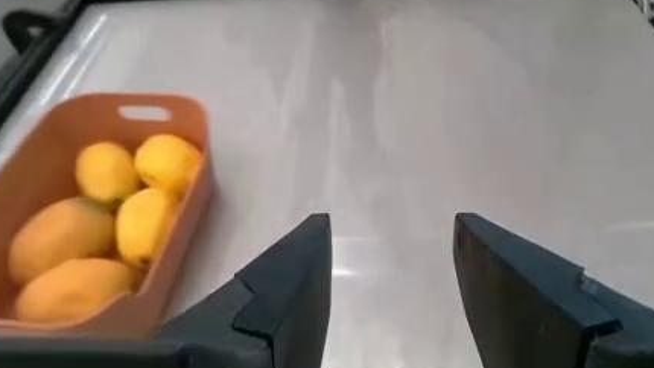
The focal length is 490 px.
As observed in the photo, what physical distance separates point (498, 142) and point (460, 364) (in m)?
0.210

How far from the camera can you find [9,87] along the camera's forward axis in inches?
22.40

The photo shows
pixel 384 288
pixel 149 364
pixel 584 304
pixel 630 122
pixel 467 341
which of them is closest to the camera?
pixel 149 364

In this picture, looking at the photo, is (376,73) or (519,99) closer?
(519,99)

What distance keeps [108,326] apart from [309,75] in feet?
1.089

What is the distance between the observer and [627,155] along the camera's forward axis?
0.417m

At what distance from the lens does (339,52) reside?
564 millimetres

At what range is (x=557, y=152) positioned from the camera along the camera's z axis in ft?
1.412

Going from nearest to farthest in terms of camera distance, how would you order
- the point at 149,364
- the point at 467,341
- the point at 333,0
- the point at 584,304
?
the point at 149,364
the point at 584,304
the point at 467,341
the point at 333,0

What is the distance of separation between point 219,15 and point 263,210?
1.110 feet

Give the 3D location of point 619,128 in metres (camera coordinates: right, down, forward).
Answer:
(0.270, -0.051, 0.438)

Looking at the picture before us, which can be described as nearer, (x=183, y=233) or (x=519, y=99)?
(x=183, y=233)

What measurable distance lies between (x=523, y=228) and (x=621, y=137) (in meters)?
0.142

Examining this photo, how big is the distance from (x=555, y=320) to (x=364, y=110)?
44.3 centimetres

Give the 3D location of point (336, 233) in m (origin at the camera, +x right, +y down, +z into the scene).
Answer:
(0.009, 0.040, 0.405)

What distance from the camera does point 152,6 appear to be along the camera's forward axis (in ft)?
2.241

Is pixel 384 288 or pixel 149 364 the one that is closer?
pixel 149 364

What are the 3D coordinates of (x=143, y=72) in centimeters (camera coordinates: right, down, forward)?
(-21.5, -13.2, 58.1)

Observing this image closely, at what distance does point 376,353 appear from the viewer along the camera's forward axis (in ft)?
1.110

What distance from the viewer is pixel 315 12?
62.6cm

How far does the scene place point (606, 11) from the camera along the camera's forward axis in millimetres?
557

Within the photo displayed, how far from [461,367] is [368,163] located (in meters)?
0.193

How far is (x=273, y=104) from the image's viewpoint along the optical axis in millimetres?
518
